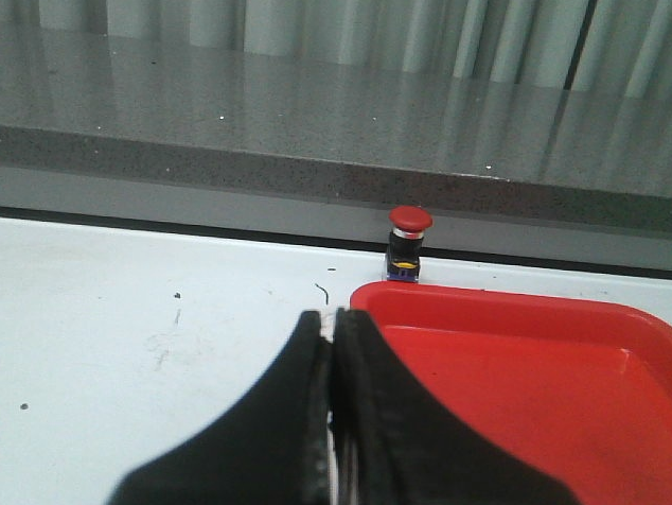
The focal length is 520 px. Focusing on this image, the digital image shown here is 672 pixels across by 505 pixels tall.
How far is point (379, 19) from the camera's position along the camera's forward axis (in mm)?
1057

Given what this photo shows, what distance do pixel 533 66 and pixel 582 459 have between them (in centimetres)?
95.9

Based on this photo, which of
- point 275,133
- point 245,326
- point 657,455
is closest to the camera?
point 657,455

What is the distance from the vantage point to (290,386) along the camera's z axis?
8.6cm

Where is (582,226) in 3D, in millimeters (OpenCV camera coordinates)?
(252, -27, 535)

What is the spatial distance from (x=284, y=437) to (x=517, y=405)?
1.114 ft

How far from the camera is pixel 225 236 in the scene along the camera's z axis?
55.2 cm

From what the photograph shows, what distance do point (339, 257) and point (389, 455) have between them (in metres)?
0.47

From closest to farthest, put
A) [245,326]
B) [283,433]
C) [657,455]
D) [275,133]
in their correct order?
[283,433] → [657,455] → [245,326] → [275,133]

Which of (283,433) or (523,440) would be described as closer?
(283,433)

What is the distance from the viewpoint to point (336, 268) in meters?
0.51

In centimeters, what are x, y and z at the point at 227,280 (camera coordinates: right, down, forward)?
(-9.8, 2.5, 47.3)

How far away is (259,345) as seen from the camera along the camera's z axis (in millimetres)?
399

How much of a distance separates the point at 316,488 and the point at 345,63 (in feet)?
3.61

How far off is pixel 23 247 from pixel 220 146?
0.20m

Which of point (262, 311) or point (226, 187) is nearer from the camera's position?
point (262, 311)

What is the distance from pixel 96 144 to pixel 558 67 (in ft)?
3.17

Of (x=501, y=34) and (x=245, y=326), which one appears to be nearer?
(x=245, y=326)

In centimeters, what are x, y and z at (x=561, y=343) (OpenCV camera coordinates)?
(18.8, 7.5, 44.0)

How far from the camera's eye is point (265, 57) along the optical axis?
3.393 feet

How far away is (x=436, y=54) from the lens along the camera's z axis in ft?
3.58

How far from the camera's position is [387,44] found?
107.4 cm

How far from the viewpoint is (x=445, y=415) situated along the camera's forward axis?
3.07 inches
